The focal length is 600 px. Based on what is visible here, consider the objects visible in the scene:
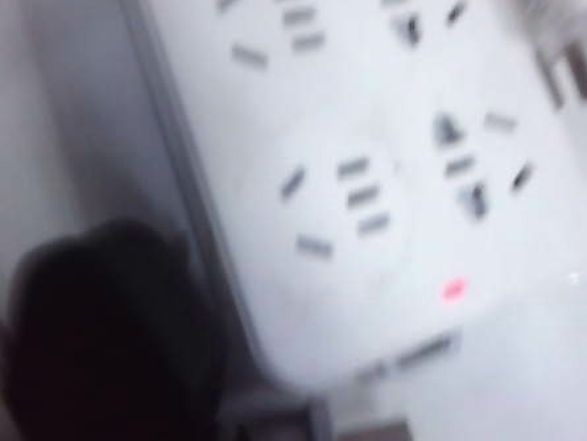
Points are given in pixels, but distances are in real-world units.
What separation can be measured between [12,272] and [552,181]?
0.408 feet

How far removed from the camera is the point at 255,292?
0.117m

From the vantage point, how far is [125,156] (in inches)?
5.60

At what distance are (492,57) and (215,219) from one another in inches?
3.13

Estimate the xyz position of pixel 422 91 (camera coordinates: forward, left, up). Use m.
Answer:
(0.136, -0.030, 0.029)

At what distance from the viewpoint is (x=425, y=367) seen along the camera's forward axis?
155 millimetres

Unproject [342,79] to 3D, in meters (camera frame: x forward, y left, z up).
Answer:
(0.130, -0.011, 0.031)

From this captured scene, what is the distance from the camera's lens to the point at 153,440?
0.316 ft

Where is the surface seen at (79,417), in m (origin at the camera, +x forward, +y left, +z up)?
(0.100, 0.035, -0.032)

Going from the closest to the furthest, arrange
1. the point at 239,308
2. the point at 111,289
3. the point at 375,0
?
the point at 111,289 → the point at 239,308 → the point at 375,0

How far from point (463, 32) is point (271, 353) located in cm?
8.8

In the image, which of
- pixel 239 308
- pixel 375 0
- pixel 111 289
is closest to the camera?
pixel 111 289

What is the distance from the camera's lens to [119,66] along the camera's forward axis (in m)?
0.146

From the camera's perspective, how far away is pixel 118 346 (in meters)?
0.096

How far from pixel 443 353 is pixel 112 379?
3.55 inches

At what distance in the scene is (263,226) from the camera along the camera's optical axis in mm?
119

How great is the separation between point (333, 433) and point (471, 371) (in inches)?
1.62

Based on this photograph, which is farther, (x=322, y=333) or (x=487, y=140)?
(x=487, y=140)

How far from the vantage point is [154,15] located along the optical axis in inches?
4.88

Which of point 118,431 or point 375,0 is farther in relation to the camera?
point 375,0

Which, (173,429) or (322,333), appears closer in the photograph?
(173,429)

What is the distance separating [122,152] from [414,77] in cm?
7.1

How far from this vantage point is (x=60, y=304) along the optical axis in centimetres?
9.7
